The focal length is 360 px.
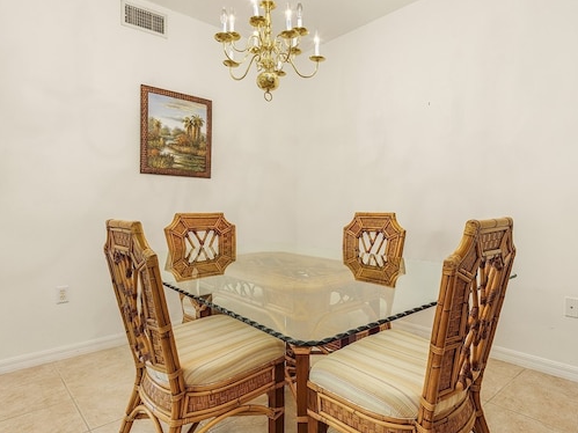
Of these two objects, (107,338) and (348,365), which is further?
(107,338)

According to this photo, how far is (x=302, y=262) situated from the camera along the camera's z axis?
7.34 ft

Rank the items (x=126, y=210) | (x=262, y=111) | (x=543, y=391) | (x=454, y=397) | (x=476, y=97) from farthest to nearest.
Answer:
(x=262, y=111), (x=126, y=210), (x=476, y=97), (x=543, y=391), (x=454, y=397)

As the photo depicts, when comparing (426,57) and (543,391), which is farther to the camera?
(426,57)

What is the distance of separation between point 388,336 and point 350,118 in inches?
94.9

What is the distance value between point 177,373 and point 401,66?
112 inches

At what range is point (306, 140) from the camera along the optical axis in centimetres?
386

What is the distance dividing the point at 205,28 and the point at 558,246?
331 cm

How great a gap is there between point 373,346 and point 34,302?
237 cm

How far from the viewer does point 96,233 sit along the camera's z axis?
9.28ft

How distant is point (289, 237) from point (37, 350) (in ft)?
7.43

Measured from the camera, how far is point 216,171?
342cm

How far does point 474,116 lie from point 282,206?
2090 millimetres

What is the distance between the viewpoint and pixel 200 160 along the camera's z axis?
130 inches

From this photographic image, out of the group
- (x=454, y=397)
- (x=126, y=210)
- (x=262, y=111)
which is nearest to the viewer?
(x=454, y=397)

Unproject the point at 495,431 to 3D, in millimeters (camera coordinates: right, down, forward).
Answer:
(976, 1015, 1643)

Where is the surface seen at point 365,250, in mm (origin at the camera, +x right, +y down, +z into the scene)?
(517, 228, 2373)

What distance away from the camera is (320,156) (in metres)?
3.71

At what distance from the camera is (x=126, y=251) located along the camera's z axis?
1255mm

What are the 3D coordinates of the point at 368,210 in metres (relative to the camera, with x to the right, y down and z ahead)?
(0.74, -0.06, 3.24)

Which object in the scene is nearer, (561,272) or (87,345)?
(561,272)

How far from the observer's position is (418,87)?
112 inches

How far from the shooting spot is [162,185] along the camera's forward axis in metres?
3.13
